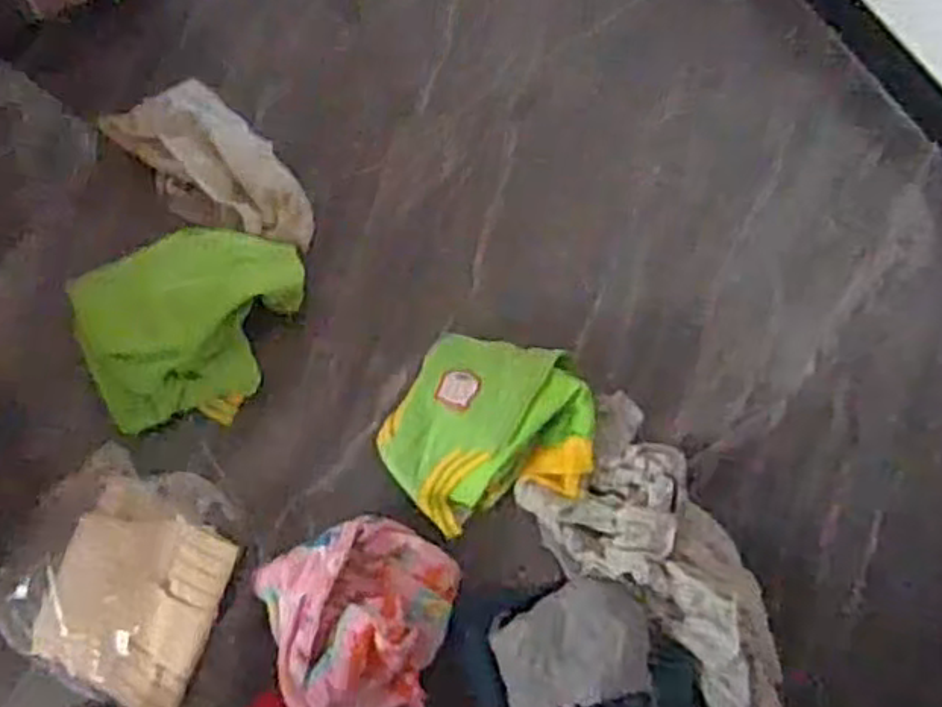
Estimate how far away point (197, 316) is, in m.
1.27
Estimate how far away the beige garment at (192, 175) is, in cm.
136.8
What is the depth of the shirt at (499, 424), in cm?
122.2
